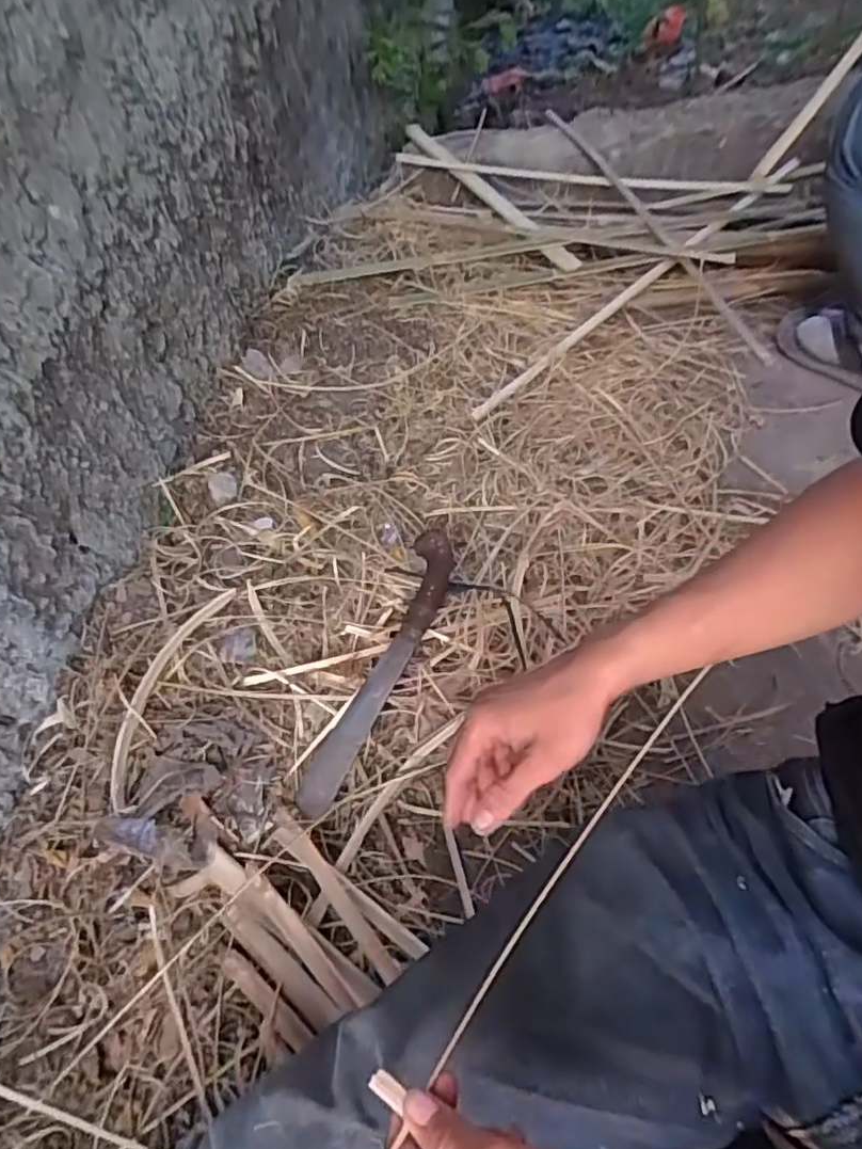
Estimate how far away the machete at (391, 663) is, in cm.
83.6
